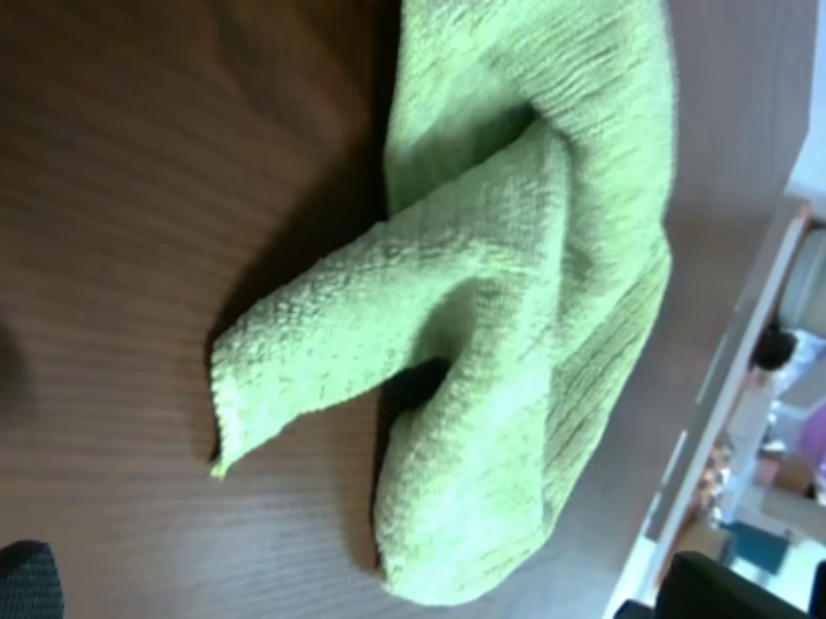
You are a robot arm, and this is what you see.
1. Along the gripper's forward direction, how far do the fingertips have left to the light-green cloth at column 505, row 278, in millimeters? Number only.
94
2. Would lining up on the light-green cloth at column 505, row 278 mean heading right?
yes
